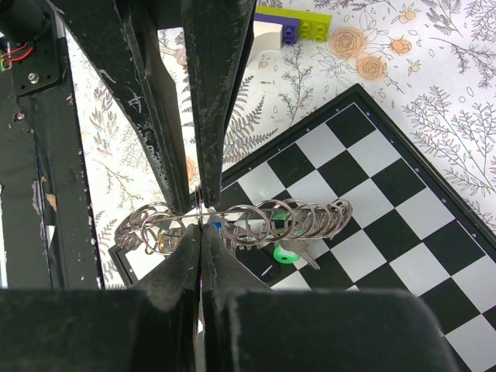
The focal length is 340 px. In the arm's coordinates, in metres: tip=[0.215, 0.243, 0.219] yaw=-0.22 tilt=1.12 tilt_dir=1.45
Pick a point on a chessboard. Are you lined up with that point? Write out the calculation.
Chessboard: pixel (415, 244)
Spot straight below the gripper: (247, 252)
Gap right in the image ≈ 0.154 m
Gap up in the image ≈ 0.003 m
Image right, in the arm's axes = (cos(yaw), sin(yaw)) = (cos(-0.22), sin(-0.22)) = (0.976, -0.218)
Image up, in the arm's axes = (-sin(yaw), cos(yaw)) = (0.218, 0.976)
Move = gap right × image right + gap up × image up = 0.154 × (0.976, -0.218) + 0.003 × (0.218, 0.976) = (0.151, -0.031) m
Goal = tip + move = (0.215, 0.243) + (0.151, -0.031) = (0.366, 0.212) m
Length of the move = √(0.151² + (-0.031)²) = 0.154 m
Lined up (within 0.02 m)? 0.154 ≥ 0.02, so no
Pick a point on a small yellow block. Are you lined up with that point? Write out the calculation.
Small yellow block: pixel (315, 21)
Spot straight below the gripper: (247, 252)
Gap right in the image ≈ 0.085 m
Gap up in the image ≈ 0.238 m
Image right, in the arm's axes = (cos(yaw), sin(yaw)) = (cos(-0.22), sin(-0.22)) = (0.976, -0.218)
Image up, in the arm's axes = (-sin(yaw), cos(yaw)) = (0.218, 0.976)
Move = gap right × image right + gap up × image up = 0.085 × (0.976, -0.218) + 0.238 × (0.218, 0.976) = (0.135, 0.214) m
Goal = tip + move = (0.215, 0.243) + (0.135, 0.214) = (0.350, 0.457) m
Length of the move = √(0.135² + 0.214²) = 0.253 m
Lined up (within 0.02 m)? 0.253 ≥ 0.02, so no
